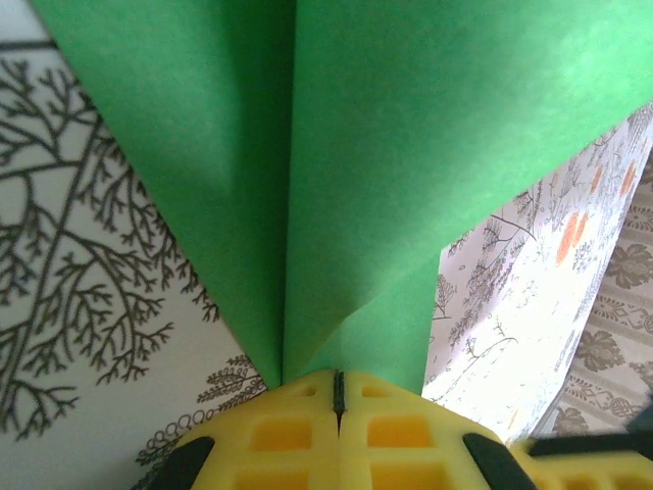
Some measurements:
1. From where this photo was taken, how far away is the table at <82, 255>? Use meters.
Approx. 0.046 m
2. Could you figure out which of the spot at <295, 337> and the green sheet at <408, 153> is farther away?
The spot at <295, 337>
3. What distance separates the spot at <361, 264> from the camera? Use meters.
Approx. 0.065 m
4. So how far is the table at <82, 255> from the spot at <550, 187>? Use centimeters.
Approx. 20.3 cm
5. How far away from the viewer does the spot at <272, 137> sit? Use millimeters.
Approx. 61 mm
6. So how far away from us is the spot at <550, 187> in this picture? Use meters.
Approx. 0.193 m
